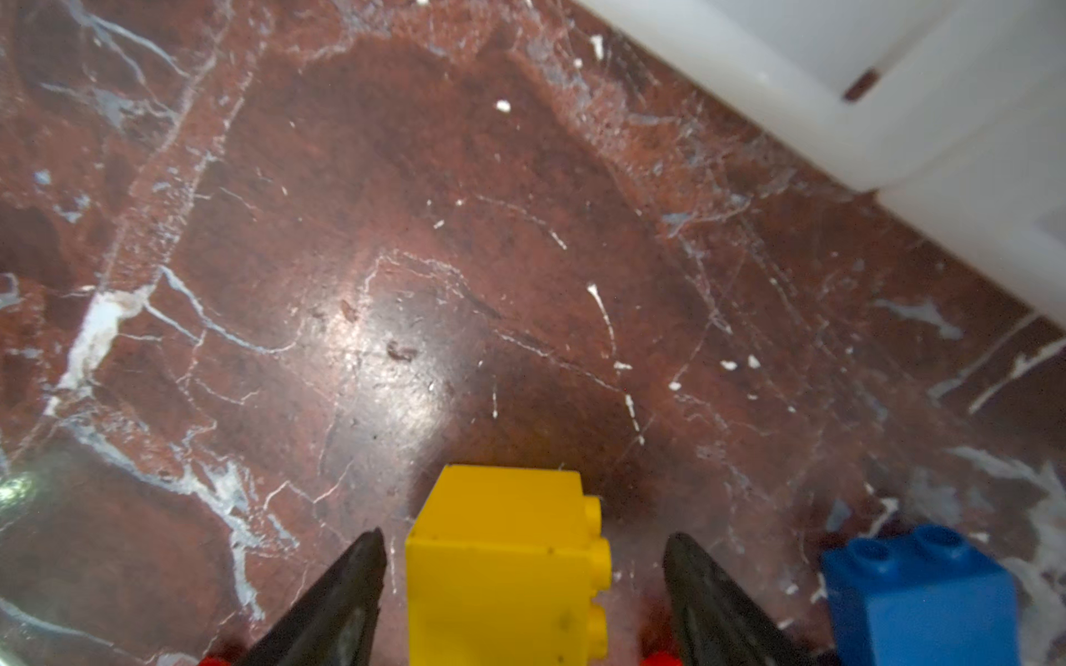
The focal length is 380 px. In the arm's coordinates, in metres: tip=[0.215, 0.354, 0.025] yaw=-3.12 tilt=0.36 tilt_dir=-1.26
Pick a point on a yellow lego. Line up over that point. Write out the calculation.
Yellow lego: at (508, 551)
Spot straight below the gripper: (515, 549)
Error right in the picture: about 0.000 m
Error up in the picture: about 0.012 m
Picture right, in the arm's axes = (cos(yaw), sin(yaw)) = (cos(-3.12), sin(-3.12)) = (-1.000, -0.022)
Picture up, in the arm's axes = (-sin(yaw), cos(yaw)) = (0.022, -1.000)
Move = error right * picture right + error up * picture up = 0.000 * (-1.000, -0.022) + 0.012 * (0.022, -1.000) = (0.000, -0.012) m
Target = tip + move = (0.215, 0.354) + (0.000, -0.012) = (0.215, 0.342) m
Distance to move = sqrt(0.000^2 + (-0.012)^2) = 0.012 m
Already lined up (within 0.02 m)? 0.012 < 0.02, so yes
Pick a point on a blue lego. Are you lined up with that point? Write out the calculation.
Blue lego: at (923, 602)
Spot straight below the gripper: (515, 549)
Error right in the picture: about 0.095 m
Error up in the picture: about -0.007 m
Picture right, in the arm's axes = (cos(yaw), sin(yaw)) = (cos(-3.12), sin(-3.12)) = (-1.000, -0.022)
Picture up, in the arm's axes = (-sin(yaw), cos(yaw)) = (0.022, -1.000)
Move = error right * picture right + error up * picture up = 0.095 * (-1.000, -0.022) + (-0.007) * (0.022, -1.000) = (-0.095, 0.005) m
Target = tip + move = (0.215, 0.354) + (-0.095, 0.005) = (0.120, 0.359) m
Distance to move = sqrt((-0.095)^2 + 0.005^2) = 0.095 m
Lined up (within 0.02 m)? 0.095 >= 0.02, so no
